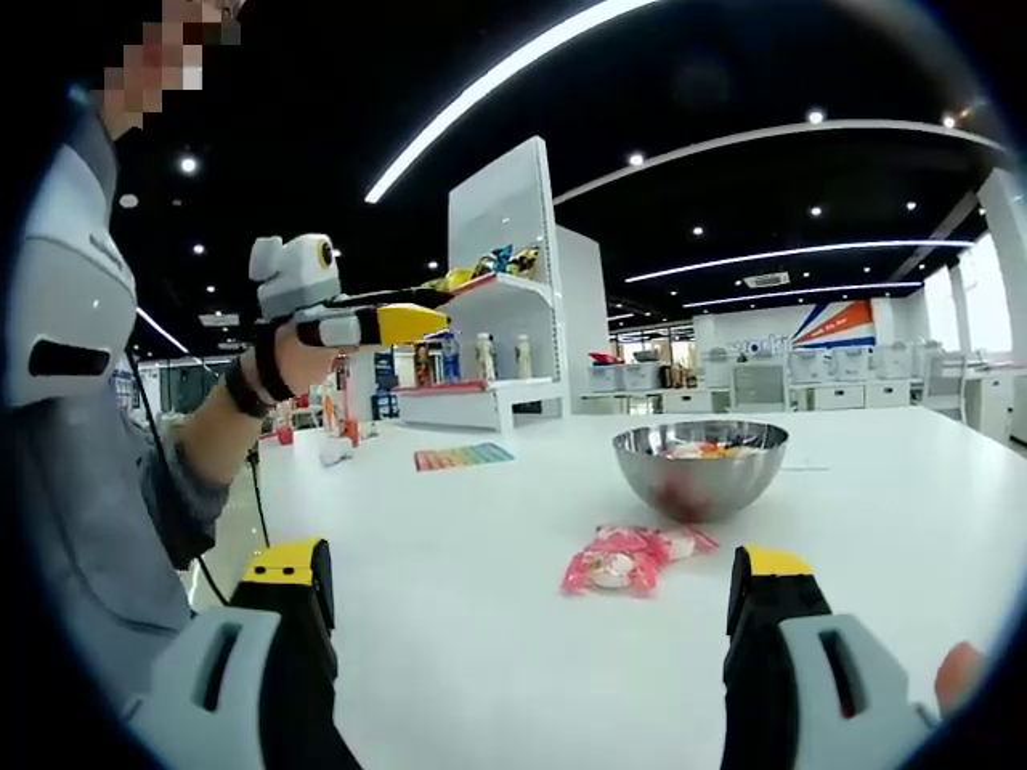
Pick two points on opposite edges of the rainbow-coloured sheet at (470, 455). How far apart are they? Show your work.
True size ≈ 20.7 cm
Endpoints: (416, 462), (505, 451)
Size in the image = √((505 - 416)² + (462 - 451)²) = 90 px
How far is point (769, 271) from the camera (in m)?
4.796
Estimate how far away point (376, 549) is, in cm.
30.7
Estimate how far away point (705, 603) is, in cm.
17.9
